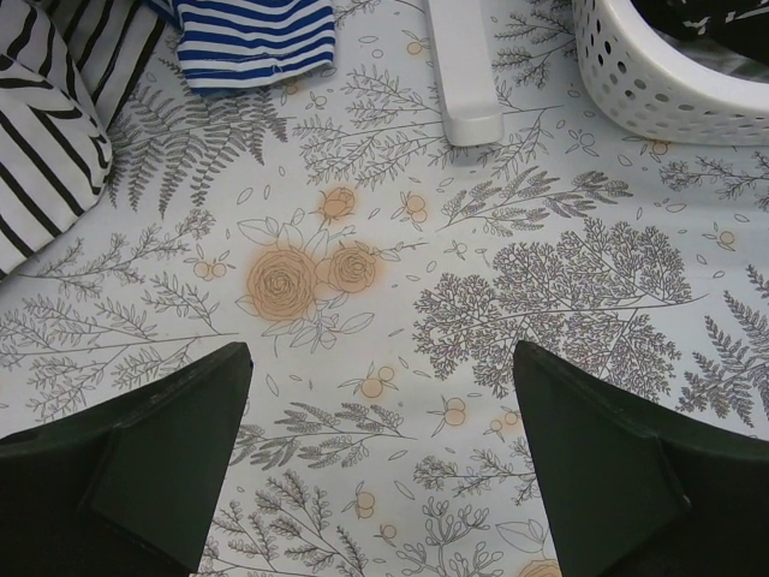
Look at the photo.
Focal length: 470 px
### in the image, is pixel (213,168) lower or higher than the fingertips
higher

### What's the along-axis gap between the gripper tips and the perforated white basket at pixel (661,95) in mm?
121

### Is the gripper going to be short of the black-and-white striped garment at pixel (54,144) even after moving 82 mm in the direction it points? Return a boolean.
true

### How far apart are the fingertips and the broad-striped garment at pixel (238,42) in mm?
225

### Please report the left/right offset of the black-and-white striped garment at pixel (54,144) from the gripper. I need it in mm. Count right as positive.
-185

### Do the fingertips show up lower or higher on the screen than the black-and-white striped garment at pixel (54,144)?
lower

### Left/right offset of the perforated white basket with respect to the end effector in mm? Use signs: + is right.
124

